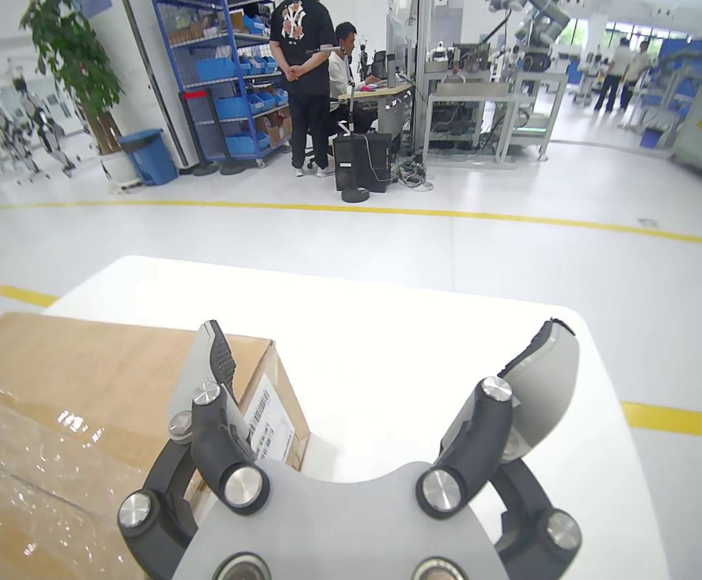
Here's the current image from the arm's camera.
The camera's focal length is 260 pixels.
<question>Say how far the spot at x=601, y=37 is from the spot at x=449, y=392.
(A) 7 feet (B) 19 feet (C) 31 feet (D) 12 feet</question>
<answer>(B)</answer>
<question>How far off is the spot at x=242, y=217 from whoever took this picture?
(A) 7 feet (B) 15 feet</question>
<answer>(A)</answer>
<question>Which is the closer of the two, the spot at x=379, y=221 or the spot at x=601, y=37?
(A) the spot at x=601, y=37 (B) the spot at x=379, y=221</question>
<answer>(B)</answer>
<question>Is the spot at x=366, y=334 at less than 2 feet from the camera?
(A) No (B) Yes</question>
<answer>(B)</answer>
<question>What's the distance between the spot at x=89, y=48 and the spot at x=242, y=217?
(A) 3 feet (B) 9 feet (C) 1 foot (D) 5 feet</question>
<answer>(B)</answer>
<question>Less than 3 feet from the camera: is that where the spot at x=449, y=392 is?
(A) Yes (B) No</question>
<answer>(A)</answer>
